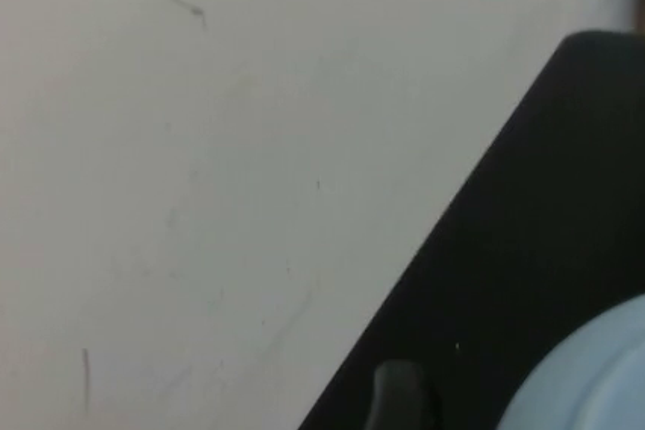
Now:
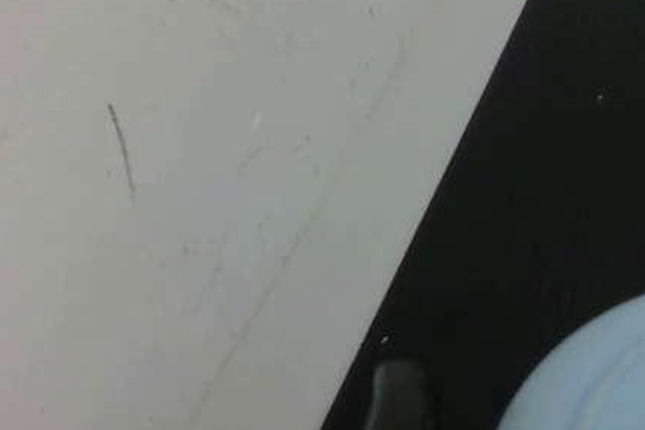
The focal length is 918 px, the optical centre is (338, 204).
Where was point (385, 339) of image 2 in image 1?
out of view
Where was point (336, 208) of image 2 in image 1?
[239, 415]
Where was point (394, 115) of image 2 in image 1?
[300, 342]
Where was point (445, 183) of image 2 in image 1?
[334, 393]
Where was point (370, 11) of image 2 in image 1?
[294, 265]
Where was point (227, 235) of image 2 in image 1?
out of view
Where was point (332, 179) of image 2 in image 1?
[239, 393]
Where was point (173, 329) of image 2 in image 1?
out of view
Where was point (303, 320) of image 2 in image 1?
out of view
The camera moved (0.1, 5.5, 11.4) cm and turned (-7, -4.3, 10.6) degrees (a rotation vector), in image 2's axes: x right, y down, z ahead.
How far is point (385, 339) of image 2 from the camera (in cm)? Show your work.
Match in image 1: out of view, so can't triangulate
Depth: about 43.0 cm
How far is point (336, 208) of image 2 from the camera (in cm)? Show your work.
Match in image 1: (239, 415)
Lens distortion: small
With the camera's turn undone = (239, 415) rotated by (7, 4.3, -10.6) degrees = (339, 307)
Parallax in y = 307 - 208 = 99 px
Pixels from centre = 307 - 204 = 103 px
Depth = (focal length * move down - pixels from centre * move ahead) / parallax = (918 * 5.5 - 103 * 11.4) / 99 = (5049 - 1174.2) / 99 = 3874.8 / 99 = 39.1 cm
